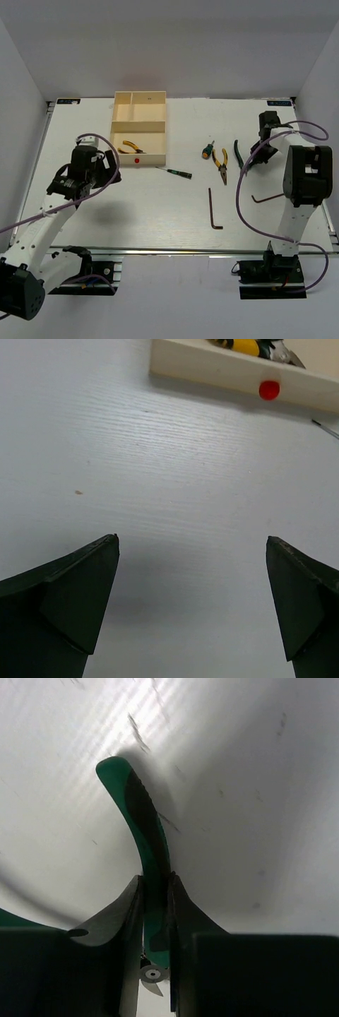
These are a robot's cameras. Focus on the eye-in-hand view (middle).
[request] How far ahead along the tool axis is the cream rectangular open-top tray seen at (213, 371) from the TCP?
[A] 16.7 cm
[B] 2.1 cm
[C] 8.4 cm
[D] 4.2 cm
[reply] A
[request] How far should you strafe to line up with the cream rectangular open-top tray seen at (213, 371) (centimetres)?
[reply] right: 1.5 cm
